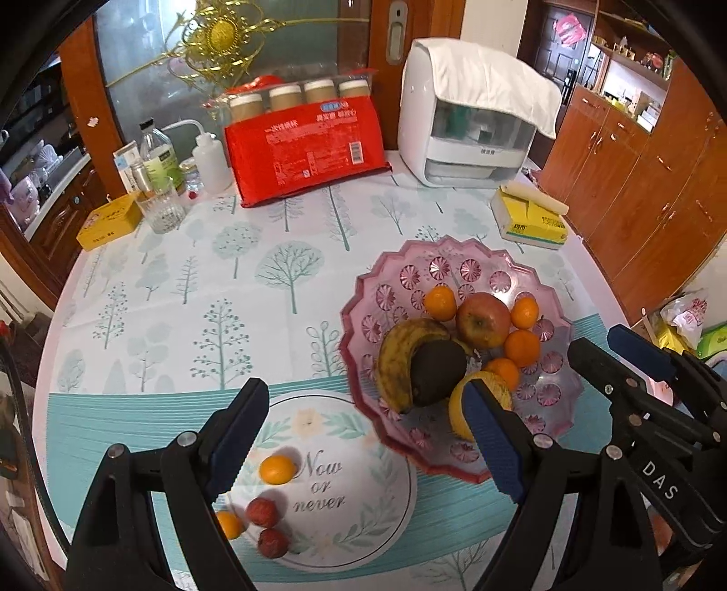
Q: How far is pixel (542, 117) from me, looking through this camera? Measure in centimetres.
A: 34.5 cm
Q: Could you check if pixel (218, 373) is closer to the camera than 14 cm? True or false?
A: false
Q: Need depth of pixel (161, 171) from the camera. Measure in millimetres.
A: 414 mm
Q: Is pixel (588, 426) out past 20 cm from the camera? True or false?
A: true
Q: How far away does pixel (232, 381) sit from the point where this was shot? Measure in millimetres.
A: 294 mm
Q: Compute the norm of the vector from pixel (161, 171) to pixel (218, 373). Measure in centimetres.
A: 44.8 cm
